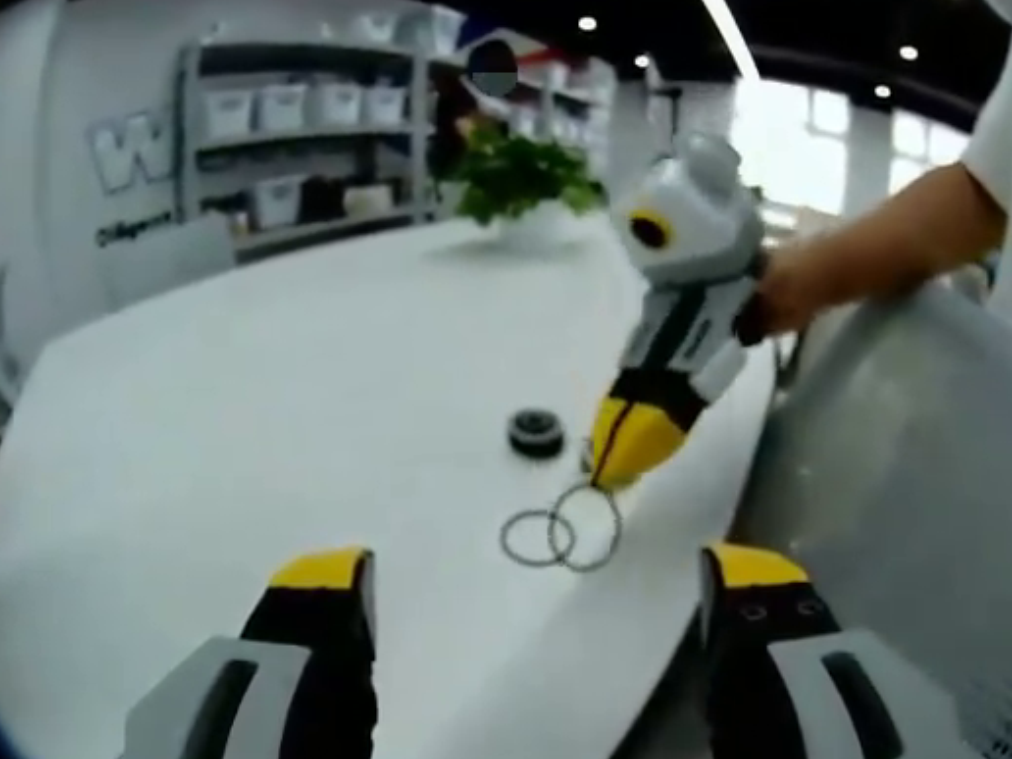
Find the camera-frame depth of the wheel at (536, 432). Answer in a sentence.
Looking through the camera, the wheel at (536, 432) is about 305 millimetres away.
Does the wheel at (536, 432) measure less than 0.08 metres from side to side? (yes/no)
Yes.
